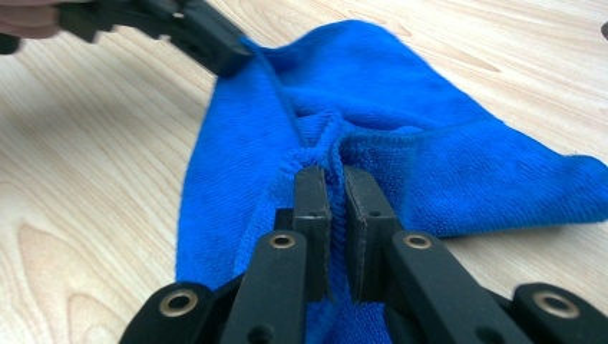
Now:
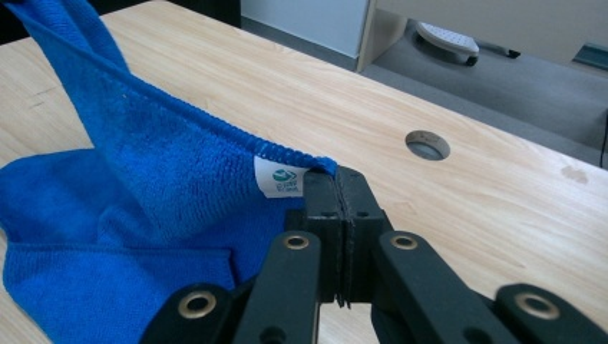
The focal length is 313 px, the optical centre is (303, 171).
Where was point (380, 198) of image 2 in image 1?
[577, 103]
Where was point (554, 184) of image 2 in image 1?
out of view
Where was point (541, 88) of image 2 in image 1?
out of view
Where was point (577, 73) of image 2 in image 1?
out of view
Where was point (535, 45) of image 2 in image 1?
out of view
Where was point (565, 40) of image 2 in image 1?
out of view
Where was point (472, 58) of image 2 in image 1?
out of view
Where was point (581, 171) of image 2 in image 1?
out of view
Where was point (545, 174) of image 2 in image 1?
out of view
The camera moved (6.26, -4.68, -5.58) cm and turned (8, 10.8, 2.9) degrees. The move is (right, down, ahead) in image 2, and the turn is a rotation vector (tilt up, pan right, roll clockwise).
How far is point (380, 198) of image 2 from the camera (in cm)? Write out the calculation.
Same point in image 1: (577, 103)
Lens distortion: small
Corrected for the turn = (577, 103) rotated by (-8, -10.8, -2.9) degrees = (480, 143)
Parallax in x = 480 − 380 = 100 px
Pixels from centre = 480 − 303 = 177 px
Depth = (focal length × move right − pixels from centre × move ahead) ÷ parallax = (313 × 6.26 − 177 × (-5.58)) ÷ 100 = (1959.38 − (-987.66)) ÷ 100 = 2947.04 ÷ 100 = 29.5 cm
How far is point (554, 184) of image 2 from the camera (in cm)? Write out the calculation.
Same point in image 1: out of view, so can't triangulate
Depth ≈ 32.0 cm
